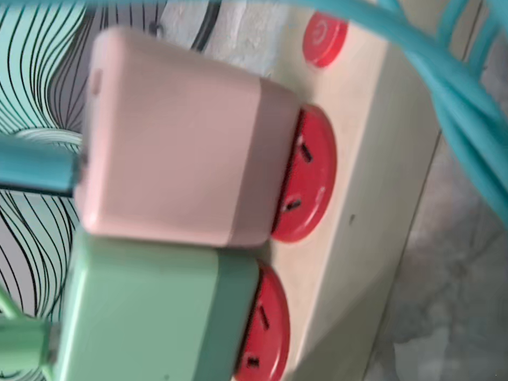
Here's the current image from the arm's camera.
the pink charger seen at 188,136 grasp width:
46 millimeters
camera-to-pink charger seen at 188,136 distance:
82 millimeters
